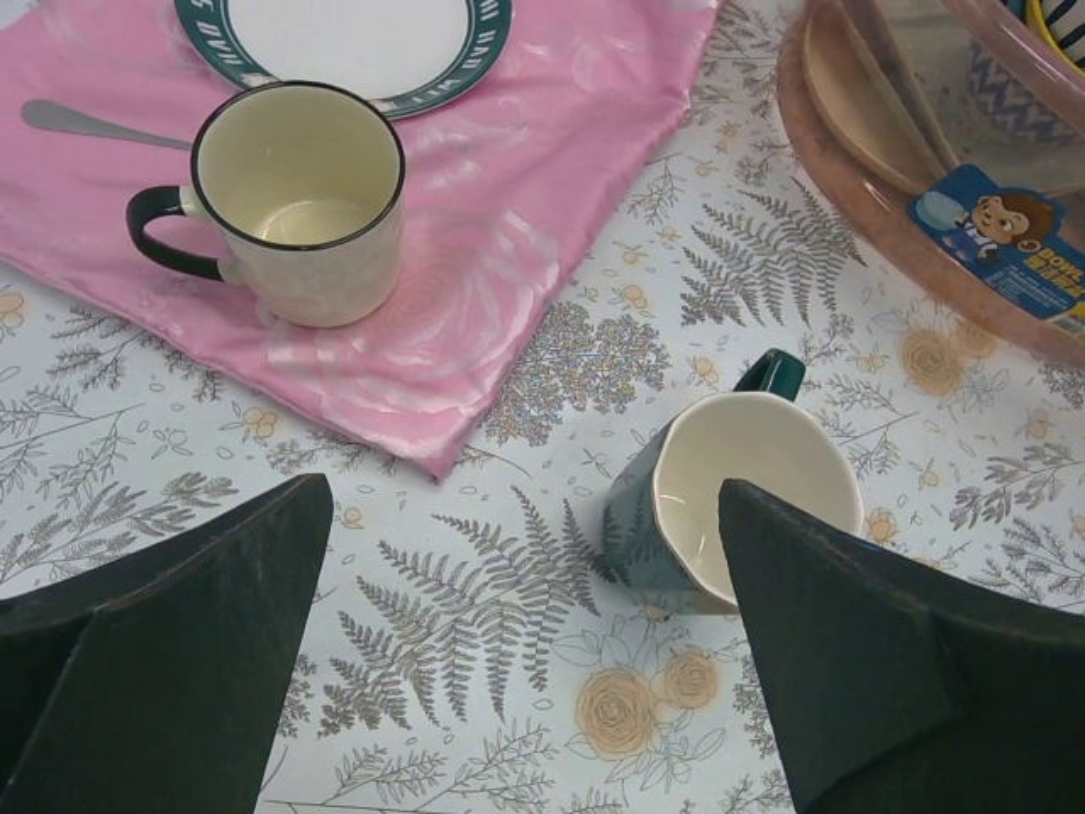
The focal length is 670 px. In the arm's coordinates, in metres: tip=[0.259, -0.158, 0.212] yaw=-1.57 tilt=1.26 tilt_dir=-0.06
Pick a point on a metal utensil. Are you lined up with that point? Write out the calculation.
Metal utensil: at (43, 114)
Where the gripper would land if lowered straight down: (453, 589)
Error right in the picture ≈ -0.242 m
Error up in the picture ≈ 0.247 m
Picture right, in the arm's axes = (cos(yaw), sin(yaw)) = (cos(-1.57), sin(-1.57)) = (0.001, -1.000)
Picture up, in the arm's axes = (-sin(yaw), cos(yaw)) = (1.000, 0.001)
Move = error right × picture right + error up × picture up = -0.242 × (0.001, -1.000) + 0.247 × (1.000, 0.001) = (0.247, 0.242) m
Target = tip + move = (0.259, -0.158) + (0.247, 0.242) = (0.506, 0.084) m
Distance to move = √(0.247² + 0.242²) = 0.346 m
Lined up (within 0.02 m)? 0.346 ≥ 0.02, so no
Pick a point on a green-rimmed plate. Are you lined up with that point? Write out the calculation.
Green-rimmed plate: at (409, 55)
Where the gripper would land if lowered straight down: (453, 589)
Error right in the picture ≈ -0.046 m
Error up in the picture ≈ 0.318 m
Picture right, in the arm's axes = (cos(yaw), sin(yaw)) = (cos(-1.57), sin(-1.57)) = (0.001, -1.000)
Picture up, in the arm's axes = (-sin(yaw), cos(yaw)) = (1.000, 0.001)
Move = error right × picture right + error up × picture up = -0.046 × (0.001, -1.000) + 0.318 × (1.000, 0.001) = (0.318, 0.046) m
Target = tip + move = (0.259, -0.158) + (0.318, 0.046) = (0.577, -0.112) m
Distance to move = √(0.318² + 0.046²) = 0.321 m
Lined up (within 0.02 m)? 0.321 ≥ 0.02, so no
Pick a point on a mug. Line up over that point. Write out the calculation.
Mug: at (299, 165)
Where the gripper would land if lowered straight down: (453, 589)
Error right in the picture ≈ -0.092 m
Error up in the picture ≈ 0.198 m
Picture right, in the arm's axes = (cos(yaw), sin(yaw)) = (cos(-1.57), sin(-1.57)) = (0.001, -1.000)
Picture up, in the arm's axes = (-sin(yaw), cos(yaw)) = (1.000, 0.001)
Move = error right × picture right + error up × picture up = -0.092 × (0.001, -1.000) + 0.198 × (1.000, 0.001) = (0.198, 0.092) m
Target = tip + move = (0.259, -0.158) + (0.198, 0.092) = (0.457, -0.066) m
Distance to move = √(0.198² + 0.092²) = 0.218 m
Lined up to begin with (within 0.02 m)? 0.218 ≥ 0.02, so no
